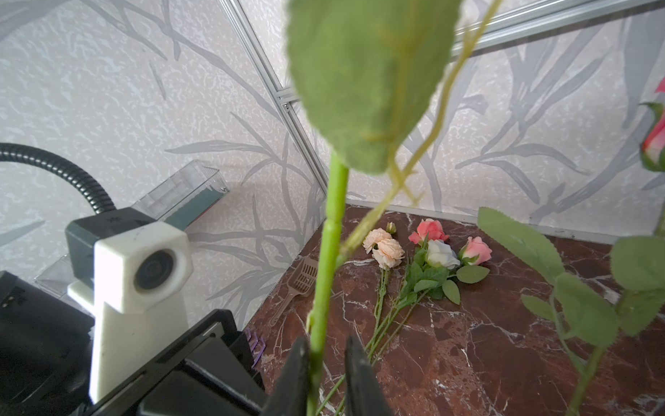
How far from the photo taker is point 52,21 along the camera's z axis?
0.402 m

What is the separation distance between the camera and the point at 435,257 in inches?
20.95

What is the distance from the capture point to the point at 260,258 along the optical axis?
77.0 cm

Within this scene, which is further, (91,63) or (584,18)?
(91,63)

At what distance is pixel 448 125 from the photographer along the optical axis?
0.526 meters

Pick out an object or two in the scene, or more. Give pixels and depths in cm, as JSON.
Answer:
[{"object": "brown scoop", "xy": [300, 285], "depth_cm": 68.8}]

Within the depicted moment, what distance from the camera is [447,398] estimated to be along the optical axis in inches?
15.94

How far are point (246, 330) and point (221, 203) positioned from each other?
335mm

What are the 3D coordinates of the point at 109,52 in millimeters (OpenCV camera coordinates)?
(-439, -286, 459)

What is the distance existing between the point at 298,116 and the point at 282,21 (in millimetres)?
234

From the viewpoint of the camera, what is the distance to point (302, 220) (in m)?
0.876

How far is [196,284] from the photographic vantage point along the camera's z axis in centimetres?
63.6

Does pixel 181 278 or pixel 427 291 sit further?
pixel 427 291

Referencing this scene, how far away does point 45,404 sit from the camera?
135mm

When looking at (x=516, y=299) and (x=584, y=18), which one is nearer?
(x=584, y=18)

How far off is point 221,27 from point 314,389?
0.761 meters

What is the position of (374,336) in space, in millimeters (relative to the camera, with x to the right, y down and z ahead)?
(85, 250, 510)

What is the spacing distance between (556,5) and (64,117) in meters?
0.785
